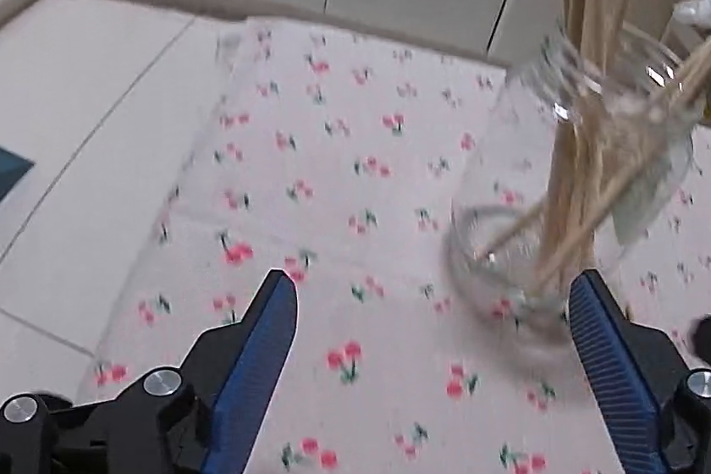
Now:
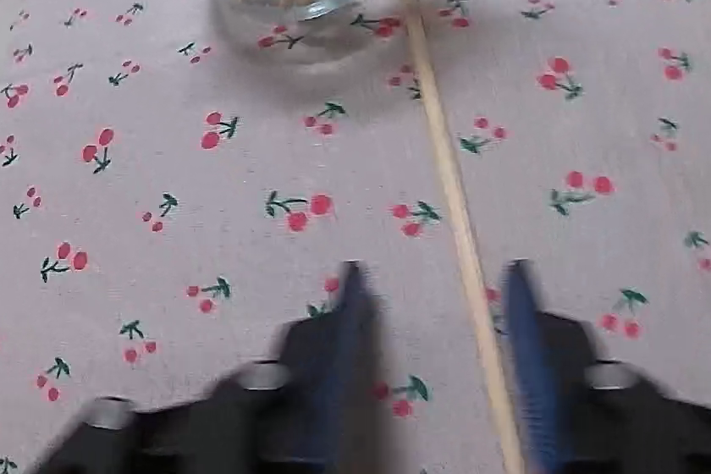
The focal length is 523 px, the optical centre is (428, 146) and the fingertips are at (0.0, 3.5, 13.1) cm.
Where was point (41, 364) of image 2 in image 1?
out of view
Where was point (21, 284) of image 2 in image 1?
[261, 456]
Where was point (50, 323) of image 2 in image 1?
out of view
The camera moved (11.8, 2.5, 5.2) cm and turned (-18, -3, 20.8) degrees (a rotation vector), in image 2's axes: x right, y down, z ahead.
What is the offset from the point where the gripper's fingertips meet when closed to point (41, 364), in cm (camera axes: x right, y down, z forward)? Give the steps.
In image 1: out of view, so can't triangulate
Depth ≈ 11.3 cm
Right of the camera ≈ -11.5 cm
Down from the camera ≈ 6.5 cm
Offset = (right, down, depth) - fingertips = (-11.5, 6.5, 11.3) - (0.0, 3.5, 13.1) = (-11.5, 3.0, -1.8) cm
Between the fingers? no
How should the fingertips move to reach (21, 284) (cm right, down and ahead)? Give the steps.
In image 1: (261, 456)
Lens distortion: too large to triangulate
Depth ≈ 12.9 cm
Right of the camera ≈ -13.5 cm
Down from the camera ≈ 4.6 cm
Offset = (right, down, depth) - fingertips = (-13.5, 4.6, 12.9) - (0.0, 3.5, 13.1) = (-13.5, 1.1, -0.2) cm
Between the fingers? no
